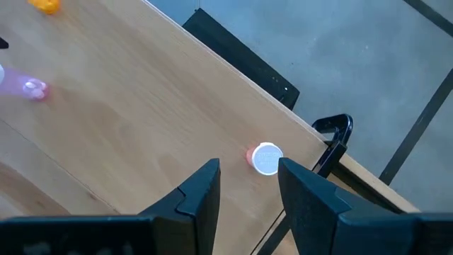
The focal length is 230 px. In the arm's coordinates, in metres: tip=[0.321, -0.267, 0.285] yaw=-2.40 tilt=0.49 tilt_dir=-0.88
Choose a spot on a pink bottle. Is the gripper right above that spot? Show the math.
Pink bottle: pixel (19, 85)
Going straight down, the gripper lands at: (237, 161)
Gap right in the image ≈ -0.233 m
Gap up in the image ≈ 0.079 m
Image right, in the arm's axes = (cos(yaw), sin(yaw)) = (cos(-2.40), sin(-2.40)) = (-0.737, -0.675)
Image up, in the arm's axes = (-sin(yaw), cos(yaw)) = (0.675, -0.737)
Move = gap right * image right + gap up * image up = -0.233 * (-0.737, -0.675) + 0.079 * (0.675, -0.737) = (0.225, 0.099) m
Target = tip + move = (0.321, -0.267) + (0.225, 0.099) = (0.546, -0.168) m
Distance to move = sqrt(0.225^2 + 0.099^2) = 0.246 m
Lined up (within 0.02 m)? 0.246 >= 0.02, so no
